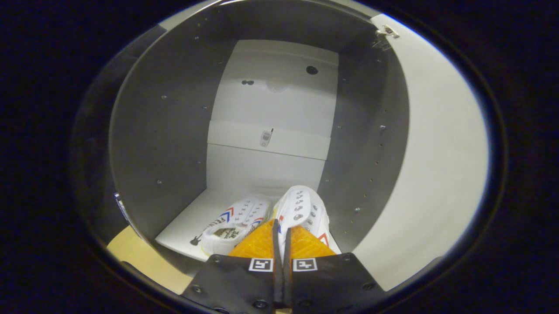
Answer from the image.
(1) What is the true 3D distance from the open shoe cabinet seen at (166, 144) to the spot at pixel (346, 133), in cm?
Solution: ~36.3 centimeters
(2) Is the camera closer to the spot at pixel (326, 100) than to the spot at pixel (238, 214)? Yes or no?
Solution: No.
(3) Could you estimate how far the spot at pixel (295, 222) is from the camera, in cm?
Solution: Looks like 13.0 centimeters.
(4) Along the optical axis, what's the offset from the open shoe cabinet seen at (166, 144) to the horizontal ledge seen at (268, 139), in cm?
Solution: The horizontal ledge seen at (268, 139) sits 18.5 centimeters further back.
(5) quick q: the spot at pixel (346, 133) farther from cam than the spot at pixel (375, 169)? Yes or no?
Solution: Yes.
(6) Camera-to-spot at pixel (384, 95) range, in cm?
Solution: It's 16.5 centimeters away.
(7) what is distance of the spot at pixel (257, 203) to the camera
Measure in cm.
Solution: 31.0 centimeters.
